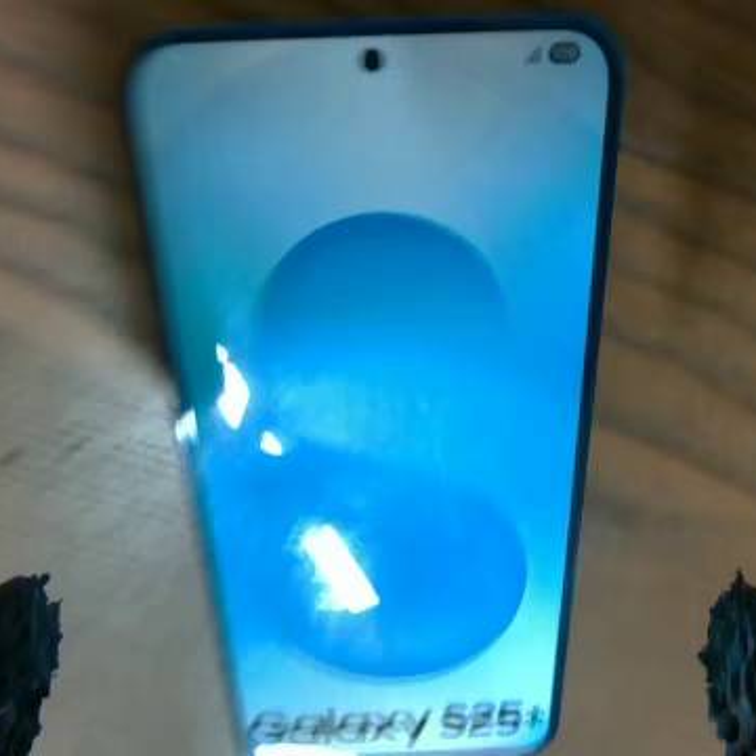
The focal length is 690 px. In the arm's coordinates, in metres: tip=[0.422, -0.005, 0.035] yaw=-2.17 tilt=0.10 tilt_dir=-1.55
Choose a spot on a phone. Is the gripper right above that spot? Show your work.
Phone: pixel (374, 158)
Spot straight below the gripper: (366, 478)
Error right in the image ≈ 0.002 m
Error up in the image ≈ 0.059 m
Image right, in the arm's axes = (cos(yaw), sin(yaw)) = (cos(-2.17), sin(-2.17)) = (-0.564, -0.826)
Image up, in the arm's axes = (-sin(yaw), cos(yaw)) = (0.826, -0.564)
Move = error right * image right + error up * image up = 0.002 * (-0.564, -0.826) + 0.059 * (0.826, -0.564) = (0.048, -0.035) m
Goal = tip + move = (0.422, -0.005) + (0.048, -0.035) = (0.470, -0.040) m
Distance to move = sqrt(0.048^2 + (-0.035)^2) = 0.059 m
Lined up (within 0.02 m)? 0.059 >= 0.02, so no
